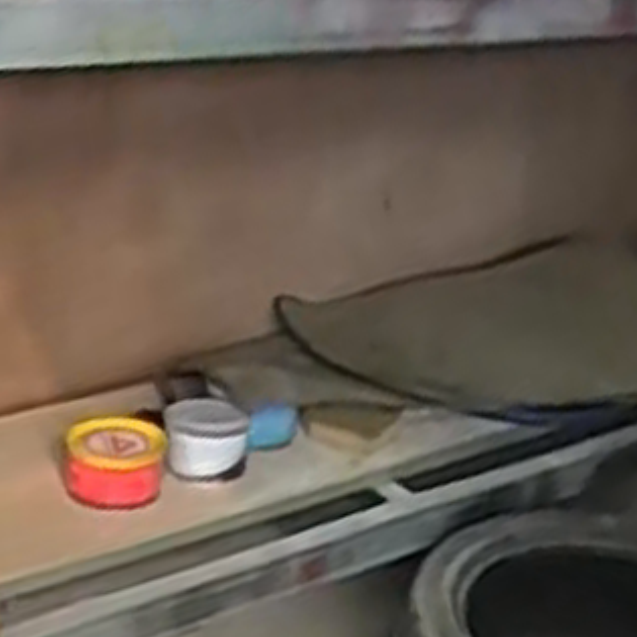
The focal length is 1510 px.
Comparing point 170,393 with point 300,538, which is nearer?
point 300,538

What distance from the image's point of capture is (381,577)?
6.920 ft

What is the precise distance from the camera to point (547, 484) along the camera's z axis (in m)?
2.201

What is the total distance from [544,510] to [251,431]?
48.6 cm

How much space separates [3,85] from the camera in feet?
5.331

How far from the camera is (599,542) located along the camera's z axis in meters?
2.095

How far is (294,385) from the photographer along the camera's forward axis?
2070 millimetres

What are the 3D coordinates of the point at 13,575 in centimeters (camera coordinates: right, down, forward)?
(-37.5, 31.6, 185.5)

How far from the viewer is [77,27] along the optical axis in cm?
145.8

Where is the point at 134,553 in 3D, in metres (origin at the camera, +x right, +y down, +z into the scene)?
(-0.235, 0.300, 1.926)

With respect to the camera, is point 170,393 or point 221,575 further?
point 170,393

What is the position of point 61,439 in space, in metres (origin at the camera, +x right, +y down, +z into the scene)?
(-0.330, 0.157, 1.951)

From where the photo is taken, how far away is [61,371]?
7.718ft

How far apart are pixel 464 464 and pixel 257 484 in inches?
11.93

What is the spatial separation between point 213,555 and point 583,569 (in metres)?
0.533

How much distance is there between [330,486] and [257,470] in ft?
0.333

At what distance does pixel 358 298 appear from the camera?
2408mm

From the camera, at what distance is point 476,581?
2.083 meters

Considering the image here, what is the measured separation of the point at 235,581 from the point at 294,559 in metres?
0.089

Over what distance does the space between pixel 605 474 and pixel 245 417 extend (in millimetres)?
585
